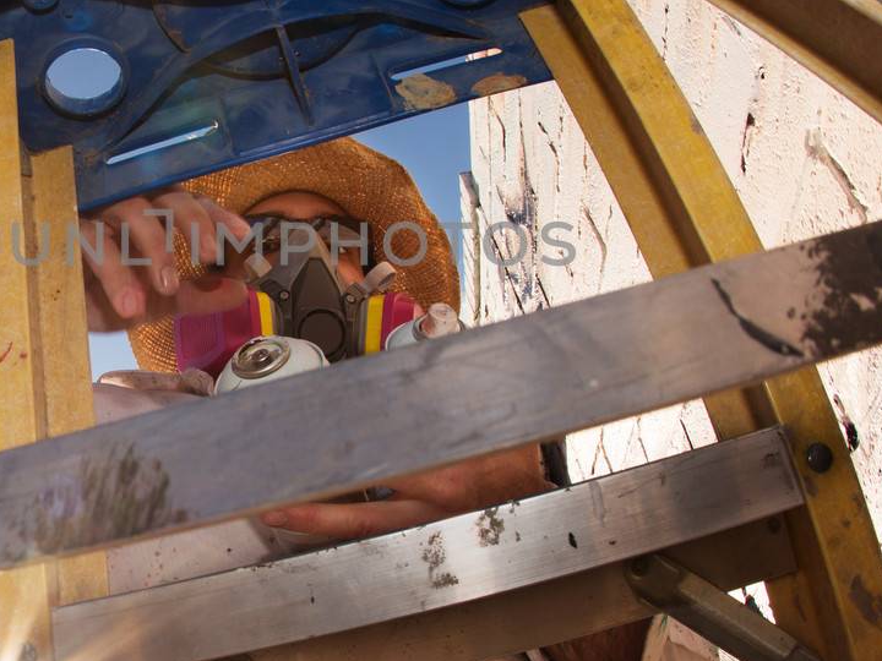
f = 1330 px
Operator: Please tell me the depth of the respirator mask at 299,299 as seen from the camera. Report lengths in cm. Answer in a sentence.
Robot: Relative to the camera, the respirator mask at 299,299 sits at a depth of 103.4 cm.
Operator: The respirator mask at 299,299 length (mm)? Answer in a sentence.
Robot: The object referred to as the respirator mask at 299,299 is roughly 180 mm long.
